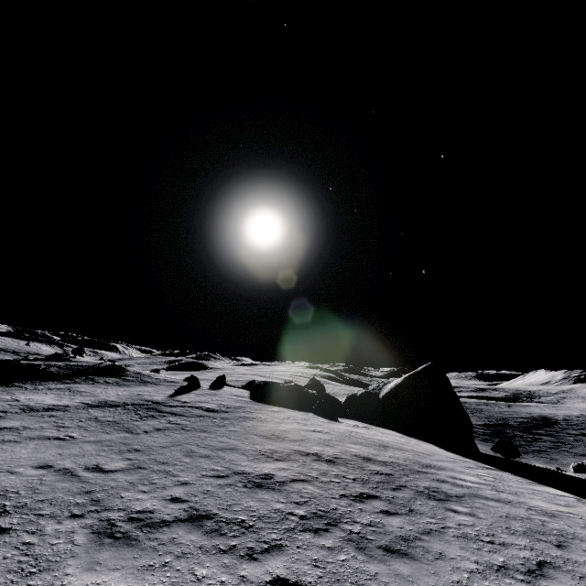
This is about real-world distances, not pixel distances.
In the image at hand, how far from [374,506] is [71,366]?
130ft

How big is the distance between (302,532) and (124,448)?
8.84 m

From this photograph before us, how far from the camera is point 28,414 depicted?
1673 centimetres

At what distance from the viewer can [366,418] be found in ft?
88.1

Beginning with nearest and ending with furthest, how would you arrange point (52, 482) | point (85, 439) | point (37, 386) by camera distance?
1. point (52, 482)
2. point (85, 439)
3. point (37, 386)

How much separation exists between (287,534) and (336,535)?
1140 millimetres

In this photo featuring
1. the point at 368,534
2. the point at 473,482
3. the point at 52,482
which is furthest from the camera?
the point at 473,482

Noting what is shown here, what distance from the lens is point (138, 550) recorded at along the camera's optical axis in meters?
5.88

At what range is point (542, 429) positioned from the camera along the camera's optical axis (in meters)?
47.9

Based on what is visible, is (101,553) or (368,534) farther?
(368,534)

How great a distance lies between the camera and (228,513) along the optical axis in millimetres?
7535

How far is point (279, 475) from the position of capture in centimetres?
1023

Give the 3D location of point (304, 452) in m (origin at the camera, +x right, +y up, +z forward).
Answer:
(0.51, -7.11, 13.04)

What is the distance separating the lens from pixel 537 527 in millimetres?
7953

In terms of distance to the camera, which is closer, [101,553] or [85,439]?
[101,553]

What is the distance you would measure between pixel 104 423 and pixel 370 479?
13922 millimetres

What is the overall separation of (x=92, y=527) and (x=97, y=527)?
0.31 feet

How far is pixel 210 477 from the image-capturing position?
9672 millimetres

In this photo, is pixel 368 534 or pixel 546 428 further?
pixel 546 428

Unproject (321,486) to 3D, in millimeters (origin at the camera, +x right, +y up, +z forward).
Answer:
(943, -6331, 9578)

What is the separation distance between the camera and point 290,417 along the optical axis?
20859mm

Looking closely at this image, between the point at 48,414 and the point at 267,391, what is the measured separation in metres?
19.2

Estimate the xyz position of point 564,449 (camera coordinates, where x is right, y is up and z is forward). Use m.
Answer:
(36.95, -21.25, 39.88)
